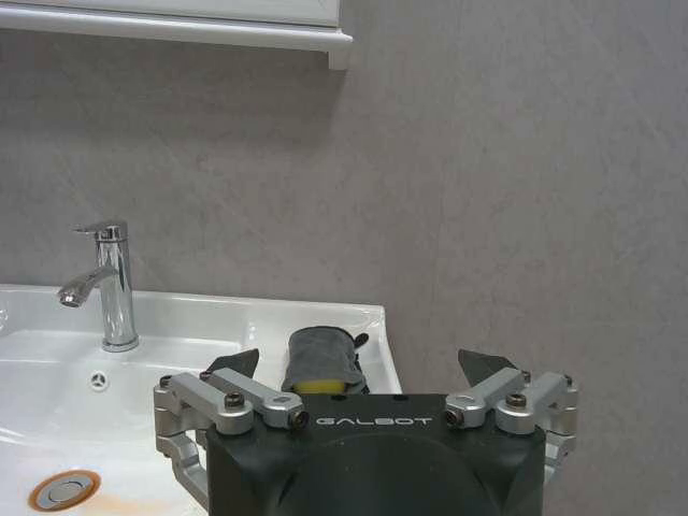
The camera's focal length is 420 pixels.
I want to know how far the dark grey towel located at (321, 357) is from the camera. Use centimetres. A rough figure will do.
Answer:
Approximately 54 centimetres.
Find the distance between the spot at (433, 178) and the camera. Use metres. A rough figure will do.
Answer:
The depth is 0.67 metres.
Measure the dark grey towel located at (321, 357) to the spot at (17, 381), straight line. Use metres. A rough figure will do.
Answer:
~0.43 metres
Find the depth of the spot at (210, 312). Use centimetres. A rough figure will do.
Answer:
I'd estimate 67 centimetres.
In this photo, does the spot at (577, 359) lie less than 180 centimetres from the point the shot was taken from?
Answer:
Yep.
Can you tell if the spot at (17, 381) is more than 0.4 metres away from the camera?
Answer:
Yep.
